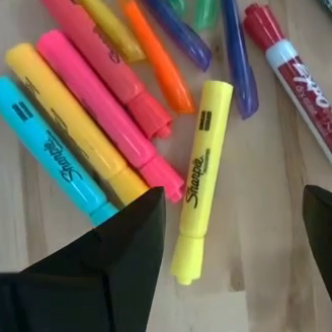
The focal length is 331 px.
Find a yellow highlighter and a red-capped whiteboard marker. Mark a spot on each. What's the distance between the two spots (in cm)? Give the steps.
Yellow highlighter: at (200, 178), depth ≈ 19.1 cm
Red-capped whiteboard marker: at (308, 89), depth ≈ 19.8 cm
Difference across the image ≈ 8.3 cm
Depth difference = 19.8 − 19.1 = 0.7 cm
Distance = √(difference across the image² + depth difference²) = √(8.3² + 0.7²) = 8.3 cm
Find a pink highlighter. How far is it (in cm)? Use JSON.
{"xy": [105, 109], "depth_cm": 18.9}
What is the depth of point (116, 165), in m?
0.19
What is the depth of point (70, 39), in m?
0.19
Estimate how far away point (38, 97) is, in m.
0.19
